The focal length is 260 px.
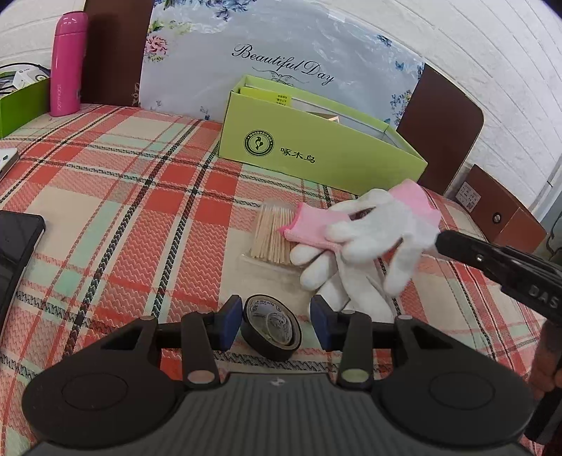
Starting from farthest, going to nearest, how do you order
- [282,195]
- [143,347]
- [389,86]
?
[389,86] → [282,195] → [143,347]

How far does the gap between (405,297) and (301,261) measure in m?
0.12

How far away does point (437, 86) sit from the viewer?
0.37 meters

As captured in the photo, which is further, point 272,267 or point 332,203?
point 332,203

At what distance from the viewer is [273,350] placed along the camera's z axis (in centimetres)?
14.4

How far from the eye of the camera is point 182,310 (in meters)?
0.16

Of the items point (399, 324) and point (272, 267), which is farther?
point (272, 267)

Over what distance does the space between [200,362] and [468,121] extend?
2.034 ft

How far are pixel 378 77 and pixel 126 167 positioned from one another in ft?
1.36

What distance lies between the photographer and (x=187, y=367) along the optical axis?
0.06 meters

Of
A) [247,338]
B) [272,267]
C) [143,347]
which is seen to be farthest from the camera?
[272,267]

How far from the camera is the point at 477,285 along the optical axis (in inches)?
12.14

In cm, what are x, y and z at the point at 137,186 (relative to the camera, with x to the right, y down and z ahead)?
(-13.9, -5.0, 23.0)

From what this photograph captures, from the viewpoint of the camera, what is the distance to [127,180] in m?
0.23

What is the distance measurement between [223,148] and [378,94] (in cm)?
29.8

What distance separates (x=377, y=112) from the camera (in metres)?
0.41

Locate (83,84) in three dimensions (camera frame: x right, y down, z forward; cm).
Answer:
(-37.3, -29.6, 33.2)

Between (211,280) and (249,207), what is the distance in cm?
9.8

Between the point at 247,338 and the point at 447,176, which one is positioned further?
the point at 447,176

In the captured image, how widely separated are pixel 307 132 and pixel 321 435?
29.6 centimetres

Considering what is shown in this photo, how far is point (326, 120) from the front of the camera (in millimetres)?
276

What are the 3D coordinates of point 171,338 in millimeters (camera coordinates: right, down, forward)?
(-40, 38, 86)

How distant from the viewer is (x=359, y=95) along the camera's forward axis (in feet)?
1.29
